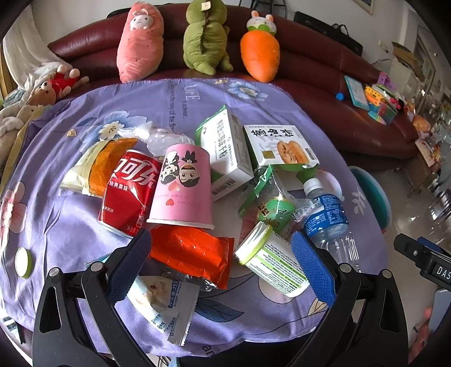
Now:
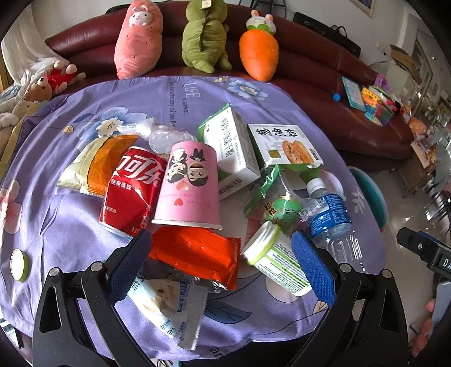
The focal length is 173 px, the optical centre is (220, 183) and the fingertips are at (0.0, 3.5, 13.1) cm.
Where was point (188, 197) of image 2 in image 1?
[179, 198]
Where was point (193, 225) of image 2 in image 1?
[184, 224]
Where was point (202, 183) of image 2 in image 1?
[193, 184]
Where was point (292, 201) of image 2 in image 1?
[285, 202]
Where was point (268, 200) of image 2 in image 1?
[262, 201]
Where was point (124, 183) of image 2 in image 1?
[121, 184]
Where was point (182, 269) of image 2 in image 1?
[174, 267]
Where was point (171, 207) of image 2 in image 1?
[164, 207]
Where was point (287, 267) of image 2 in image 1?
[278, 268]
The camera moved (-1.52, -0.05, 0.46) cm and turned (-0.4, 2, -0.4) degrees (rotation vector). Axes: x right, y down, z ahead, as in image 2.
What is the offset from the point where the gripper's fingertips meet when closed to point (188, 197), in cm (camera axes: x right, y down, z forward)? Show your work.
In image 1: (179, 198)
Lens distortion: small
With the camera's turn undone = (179, 198) rotated by (0.4, -2, 0.4) degrees = (172, 197)
Disparity in x = 172 - 188 = -16 px
Pixels from centre = 172 - 220 = -48 px
Depth = (focal length * move right - pixels from centre * move ahead) / disparity = (173 * (-1.52) - (-48) * 0.46) / (-16) = (-262.96 - (-22.08)) / (-16) = -240.88 / (-16) = 15.1 cm
Right of the camera = (x - centre x) * depth / focal length = (188 - 220) * 15.1 / 173 = -2.8 cm
Down from the camera = (y - centre y) * depth / focal length = (197 - 183) * 15.1 / 173 = 1.2 cm
Offset = (right, down, depth) - fingertips = (-2.8, 1.2, 15.1) - (0.0, 3.5, 13.1) = (-2.8, -2.3, 2.0) cm
Would closing now pinch that exact spot? no
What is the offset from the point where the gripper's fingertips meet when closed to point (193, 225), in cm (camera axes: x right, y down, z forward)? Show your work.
In image 1: (184, 224)
Lens distortion: small
With the camera's turn undone = (184, 224) rotated by (0.4, -2, 0.4) degrees = (177, 223)
Disparity in x = 177 - 193 = -16 px
Pixels from centre = 177 - 220 = -43 px
Depth = (focal length * move right - pixels from centre * move ahead) / disparity = (173 * (-1.52) - (-43) * 0.46) / (-16) = (-262.96 - (-19.78)) / (-16) = -243.18 / (-16) = 15.2 cm
Right of the camera = (x - centre x) * depth / focal length = (193 - 220) * 15.2 / 173 = -2.4 cm
Down from the camera = (y - centre y) * depth / focal length = (225 - 183) * 15.2 / 173 = 3.7 cm
Offset = (right, down, depth) - fingertips = (-2.4, 3.7, 15.2) - (0.0, 3.5, 13.1) = (-2.4, 0.2, 2.1) cm
Would closing now pinch that exact spot? no
